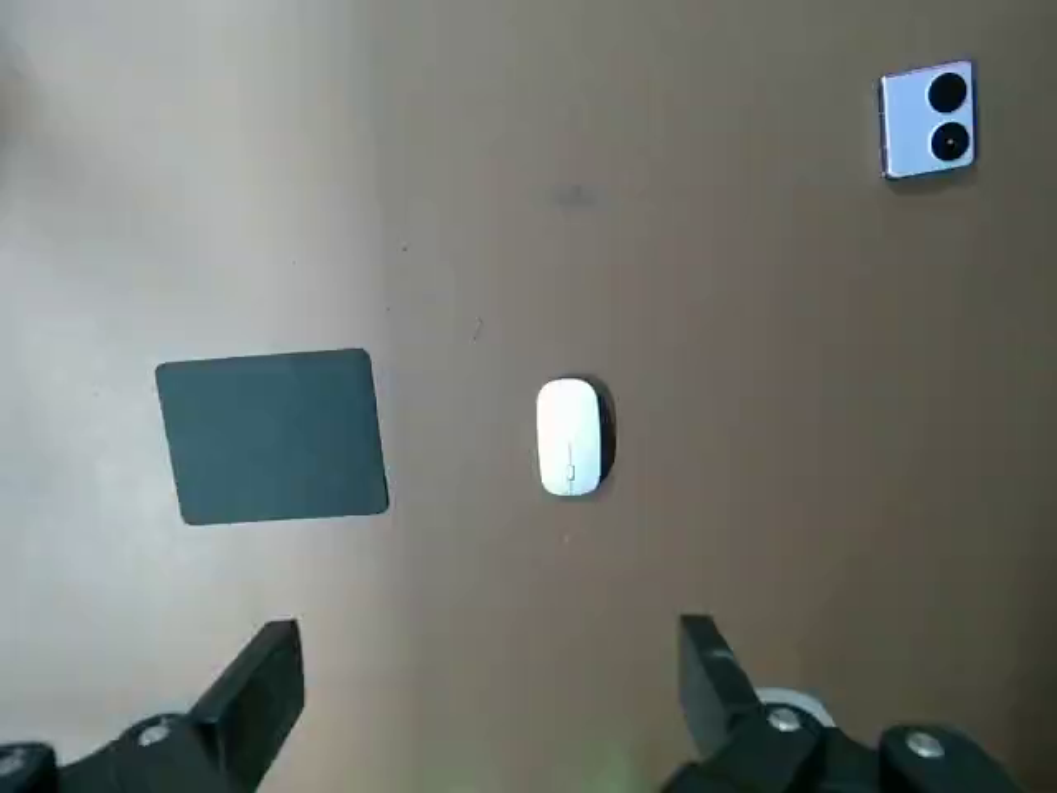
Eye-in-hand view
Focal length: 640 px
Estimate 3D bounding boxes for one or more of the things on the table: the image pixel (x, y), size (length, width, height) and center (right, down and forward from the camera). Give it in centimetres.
- white computer mouse: [570, 436]; [10.6, 5.8, 1.7]; [3.9, 3.8, 60.2] cm

